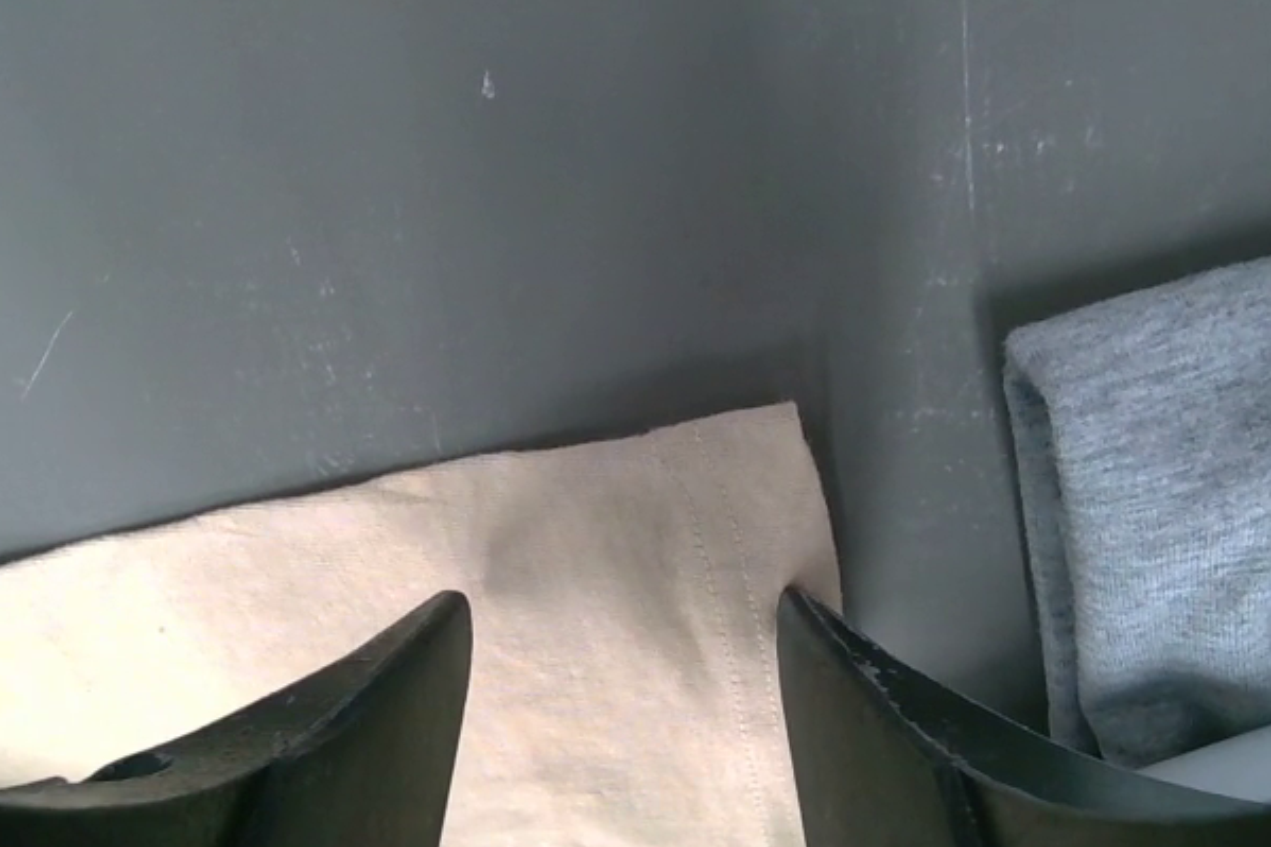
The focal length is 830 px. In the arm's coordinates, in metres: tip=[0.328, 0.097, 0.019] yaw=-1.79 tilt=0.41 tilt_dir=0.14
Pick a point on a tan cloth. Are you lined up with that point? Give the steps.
Tan cloth: pixel (622, 826)
Spot straight below the gripper: (627, 589)
Gap right in the image ≈ -0.001 m
Gap up in the image ≈ -0.068 m
Image right, in the arm's axes = (cos(yaw), sin(yaw)) = (cos(-1.79), sin(-1.79)) = (-0.217, -0.976)
Image up, in the arm's axes = (-sin(yaw), cos(yaw)) = (0.976, -0.217)
Move = gap right × image right + gap up × image up = -0.001 × (-0.217, -0.976) + (-0.068) × (0.976, -0.217) = (-0.066, 0.016) m
Target = tip + move = (0.328, 0.097) + (-0.066, 0.016) = (0.262, 0.113) m
Distance to move = √((-0.066)² + 0.016²) = 0.068 m
Lined up (within 0.02 m)? 0.068 ≥ 0.02, so no
